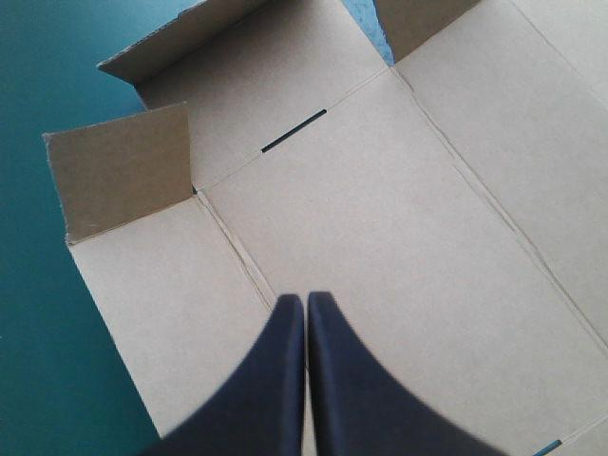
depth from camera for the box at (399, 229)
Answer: Roughly 34.0 centimeters.
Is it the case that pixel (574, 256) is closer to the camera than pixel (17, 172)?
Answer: Yep.
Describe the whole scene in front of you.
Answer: A plain brown cardboard box lies unfolded on a dark teal surface, with its side panels and flaps spread outward. Creases run between the panels, and there are narrow slots along two of the folds. Two dark, pointed gripper fingers reach in from the bottom edge of the view.
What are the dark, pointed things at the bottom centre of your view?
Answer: Your gripper's fingers
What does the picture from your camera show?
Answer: It shows an opened-out brown cardboard box on a teal surface, with your dark gripper fingers in front of it.
